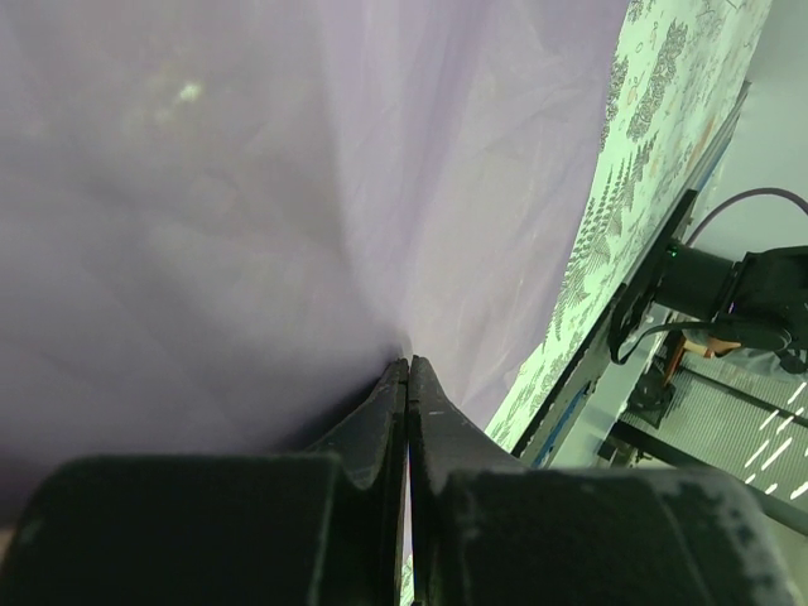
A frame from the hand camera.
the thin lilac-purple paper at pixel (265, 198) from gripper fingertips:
3.1 inches
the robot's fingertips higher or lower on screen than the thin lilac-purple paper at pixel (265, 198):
lower
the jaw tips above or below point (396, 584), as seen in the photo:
above
